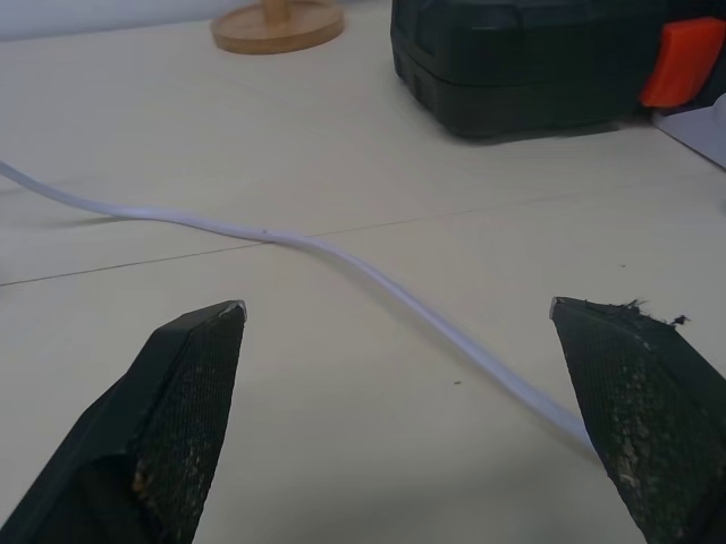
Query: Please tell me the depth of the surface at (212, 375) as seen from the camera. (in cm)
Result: 8.2 cm
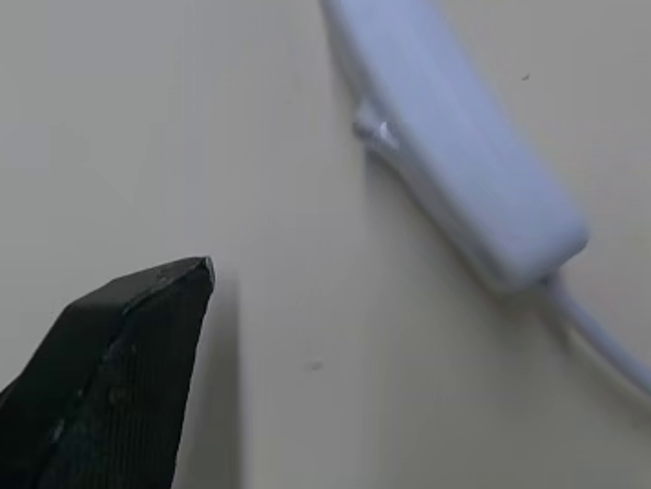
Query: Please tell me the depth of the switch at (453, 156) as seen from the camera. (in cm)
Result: 9.9 cm
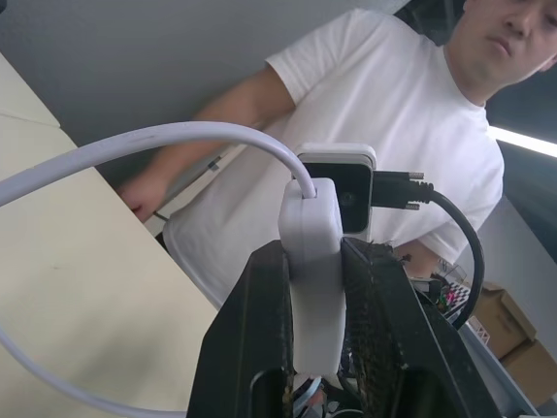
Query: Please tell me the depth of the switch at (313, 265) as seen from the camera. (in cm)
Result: 9.2 cm
